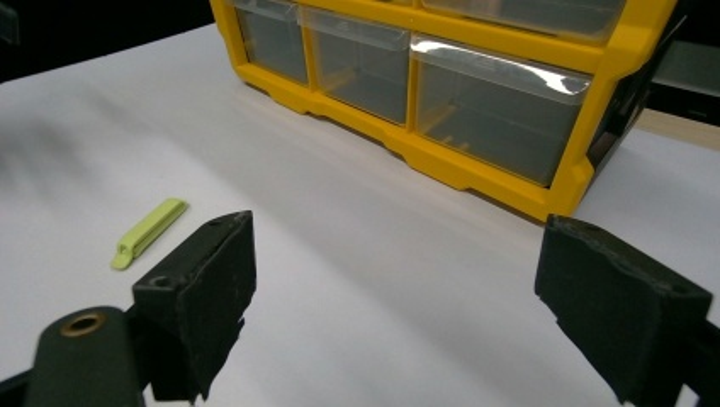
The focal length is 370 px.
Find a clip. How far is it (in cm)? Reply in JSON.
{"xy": [148, 231], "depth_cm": 25.7}
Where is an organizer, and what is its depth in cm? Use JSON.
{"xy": [476, 161], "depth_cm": 27.6}
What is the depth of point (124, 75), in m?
0.486
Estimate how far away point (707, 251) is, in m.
0.231
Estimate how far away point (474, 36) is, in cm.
22.2
